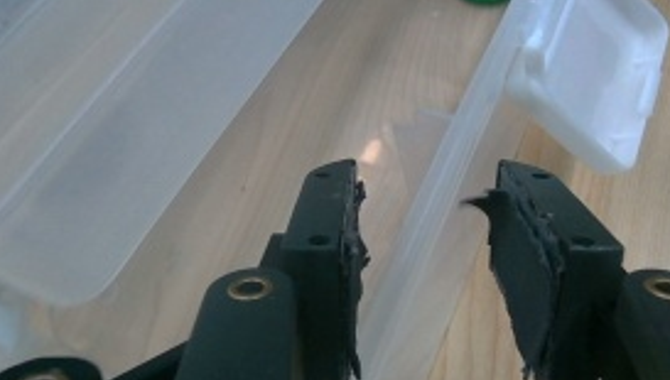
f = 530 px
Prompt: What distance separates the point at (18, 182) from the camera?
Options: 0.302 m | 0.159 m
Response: 0.302 m

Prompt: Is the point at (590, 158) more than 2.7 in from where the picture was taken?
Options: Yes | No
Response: Yes

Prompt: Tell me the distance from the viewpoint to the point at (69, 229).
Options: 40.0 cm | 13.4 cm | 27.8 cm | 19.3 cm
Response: 27.8 cm

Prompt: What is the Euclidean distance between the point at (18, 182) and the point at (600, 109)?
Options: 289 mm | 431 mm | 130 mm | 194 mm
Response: 289 mm

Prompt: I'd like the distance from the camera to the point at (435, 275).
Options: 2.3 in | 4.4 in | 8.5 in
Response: 8.5 in

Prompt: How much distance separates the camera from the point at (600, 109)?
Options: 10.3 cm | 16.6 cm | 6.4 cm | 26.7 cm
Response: 16.6 cm

